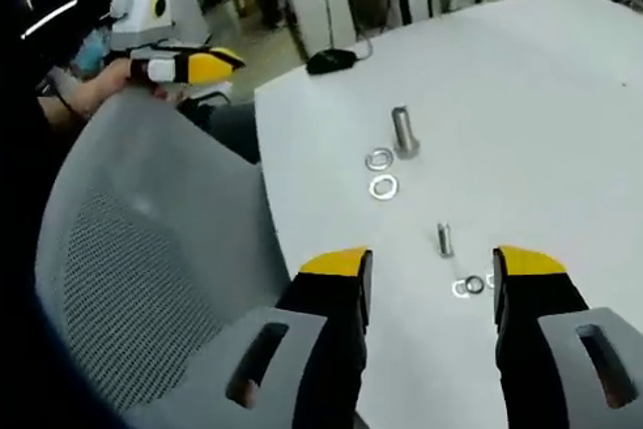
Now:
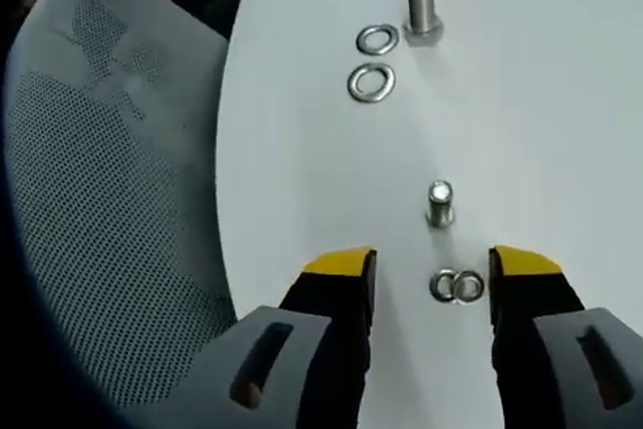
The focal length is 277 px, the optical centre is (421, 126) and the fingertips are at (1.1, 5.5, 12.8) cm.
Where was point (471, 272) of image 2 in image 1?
[475, 276]
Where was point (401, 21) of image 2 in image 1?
[392, 145]
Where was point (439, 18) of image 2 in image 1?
[417, 138]
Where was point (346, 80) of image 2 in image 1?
[366, 188]
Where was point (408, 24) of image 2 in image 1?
[397, 145]
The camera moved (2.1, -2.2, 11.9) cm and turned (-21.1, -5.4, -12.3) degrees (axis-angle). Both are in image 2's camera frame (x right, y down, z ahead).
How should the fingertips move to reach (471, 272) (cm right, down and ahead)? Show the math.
Match in image 1: (475, 276)
Lens distortion: too large to triangulate
Depth by eye ≈ 13.7 cm
Right of the camera ≈ 2.8 cm
Down from the camera ≈ 8.1 cm
From the fingertips = (right, down, depth) - fingertips = (2.8, 8.1, 13.7) - (1.1, 5.5, 12.8) = (1.7, 2.6, 0.9) cm
Is that point where the fingertips would close? no
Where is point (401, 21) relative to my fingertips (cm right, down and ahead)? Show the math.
Match in image 1: (392, 145)
Lens distortion: small
Corrected for the turn = (392, 145) rotated by (21.1, 5.4, 12.3) degrees = (425, 37)
Shift in x = 425 - 401 = 24 px
Pixels from centre = 425 - 421 = 4 px
Depth = (focal length * move right - pixels from centre * move ahead) / shift = (277 * 2.1 - 4 * 11.9) / 24 = (581.7 - 47.6) / 24 = 534.1 / 24 = 22.3 cm
Right of the camera ≈ -1.7 cm
Down from the camera ≈ -8.9 cm
From the fingertips = (right, down, depth) - fingertips = (-1.7, -8.9, 22.3) - (1.1, 5.5, 12.8) = (-2.8, -14.4, 9.5) cm
Is that point where the fingertips would close? no
